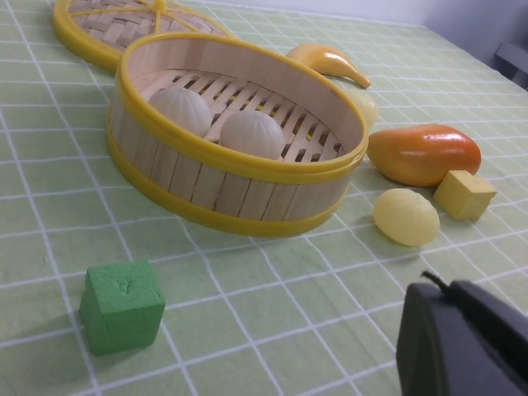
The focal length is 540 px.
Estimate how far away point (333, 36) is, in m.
0.89
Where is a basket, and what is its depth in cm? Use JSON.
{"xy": [244, 194], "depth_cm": 38.0}
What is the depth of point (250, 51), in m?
0.53
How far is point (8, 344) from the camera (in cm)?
27.8
